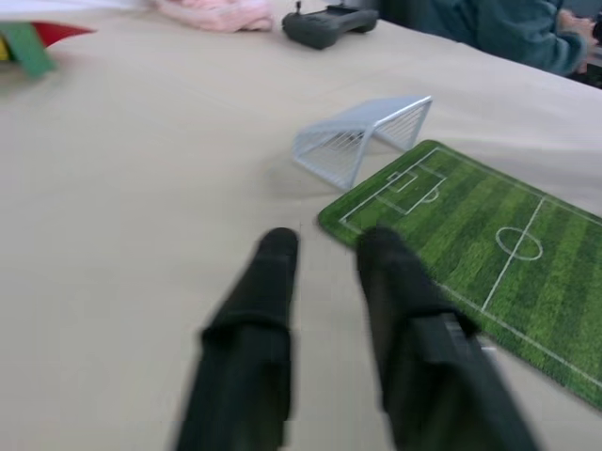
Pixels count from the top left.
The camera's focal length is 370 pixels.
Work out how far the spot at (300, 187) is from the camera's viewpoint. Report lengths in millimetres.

around 289 millimeters

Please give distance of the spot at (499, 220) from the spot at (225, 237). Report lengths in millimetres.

around 208 millimeters

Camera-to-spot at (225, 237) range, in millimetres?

around 238 millimeters

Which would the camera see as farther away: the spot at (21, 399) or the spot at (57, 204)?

the spot at (57, 204)

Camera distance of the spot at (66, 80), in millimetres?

around 386 millimeters

